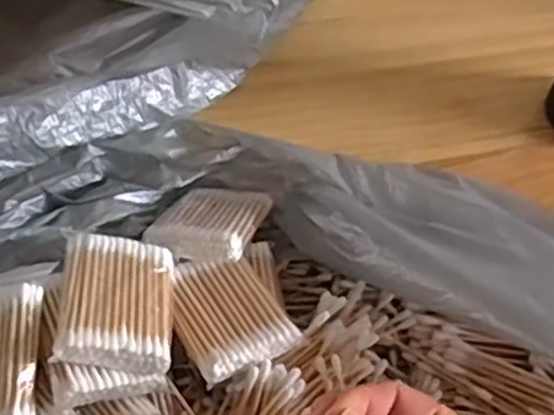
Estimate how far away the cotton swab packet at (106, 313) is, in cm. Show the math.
Edge pixels: (112, 236), (112, 370)
Real size ≈ 6.8 cm
Apparent size = 370 - 236 = 134 px
Focal length ≈ 750 px
Depth = focal length · real size / apparent size = 750 · 6.8 / 134 = 38.1 cm
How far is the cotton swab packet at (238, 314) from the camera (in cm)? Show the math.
Edge pixels: (188, 264), (245, 370)
Real size ≈ 6.4 cm
Apparent size = √((245 - 188)² + (370 - 264)²) = 120 px
Depth = focal length · real size / apparent size = 750 · 6.4 / 120 = 40.0 cm
